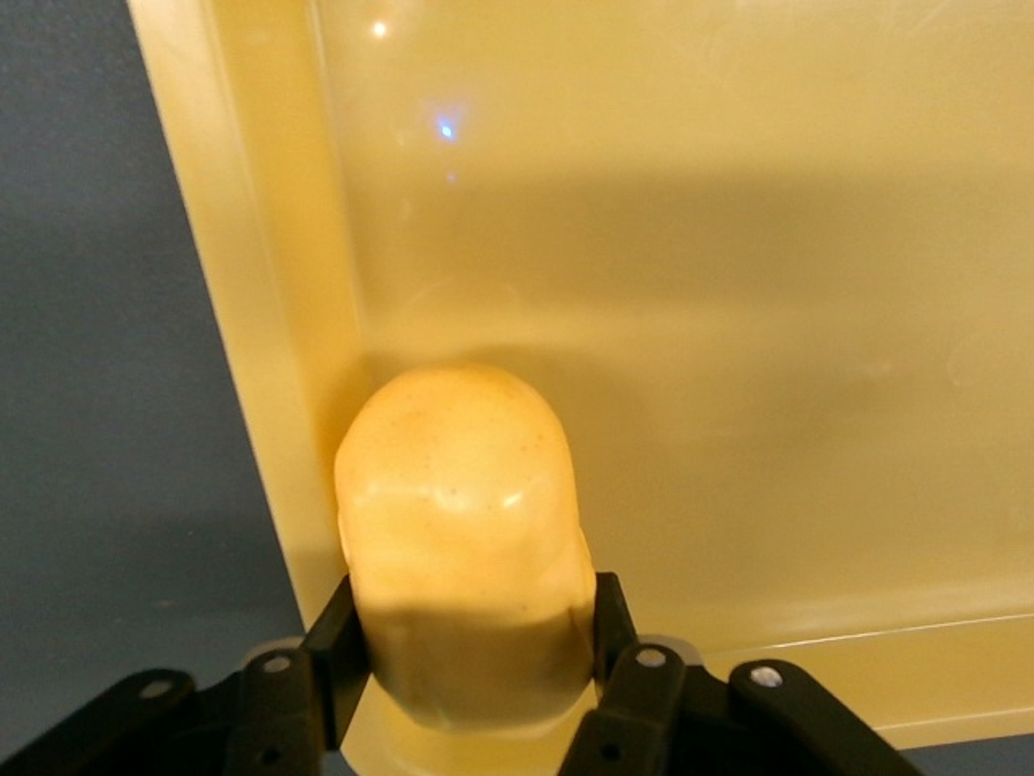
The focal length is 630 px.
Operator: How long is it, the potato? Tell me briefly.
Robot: I'd say 8.1 centimeters.
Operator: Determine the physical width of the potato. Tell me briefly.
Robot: Maybe 5.0 centimeters.
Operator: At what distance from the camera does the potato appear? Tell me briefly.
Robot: Looks like 12.3 centimeters.
